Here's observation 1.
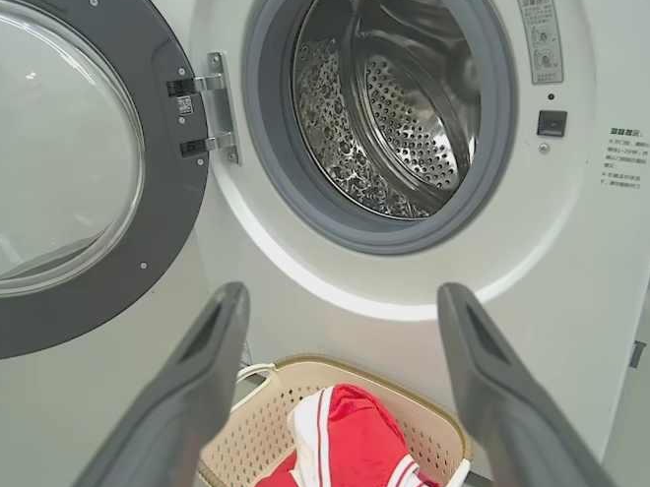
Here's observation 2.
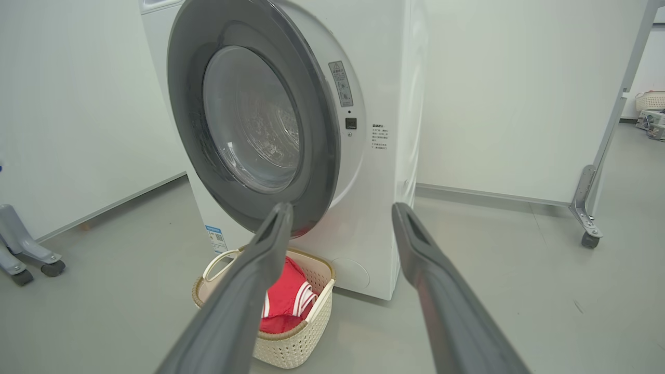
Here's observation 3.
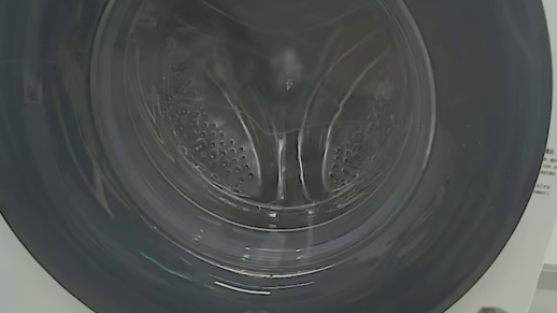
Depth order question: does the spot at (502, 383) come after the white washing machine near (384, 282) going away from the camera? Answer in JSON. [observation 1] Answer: {"estimate": false}
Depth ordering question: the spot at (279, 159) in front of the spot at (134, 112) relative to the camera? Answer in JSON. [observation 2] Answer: {"estimate": true}
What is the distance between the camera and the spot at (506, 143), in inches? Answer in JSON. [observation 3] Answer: {"estimate_in": 16.4}
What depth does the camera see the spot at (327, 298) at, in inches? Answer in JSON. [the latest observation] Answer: {"estimate_in": 19.0}
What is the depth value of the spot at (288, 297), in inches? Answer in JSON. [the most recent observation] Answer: {"estimate_in": 19.2}
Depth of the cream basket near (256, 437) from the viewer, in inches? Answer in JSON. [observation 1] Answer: {"estimate_in": 23.5}
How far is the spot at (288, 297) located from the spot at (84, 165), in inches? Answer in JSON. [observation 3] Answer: {"estimate_in": 8.4}
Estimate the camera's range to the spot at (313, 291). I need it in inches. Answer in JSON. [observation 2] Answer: {"estimate_in": 24.0}
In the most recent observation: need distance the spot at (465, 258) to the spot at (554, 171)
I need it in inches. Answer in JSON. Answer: {"estimate_in": 5.0}
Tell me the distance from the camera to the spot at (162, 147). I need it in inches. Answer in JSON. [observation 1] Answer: {"estimate_in": 22.8}
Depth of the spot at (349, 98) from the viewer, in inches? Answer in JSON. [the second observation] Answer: {"estimate_in": 17.9}
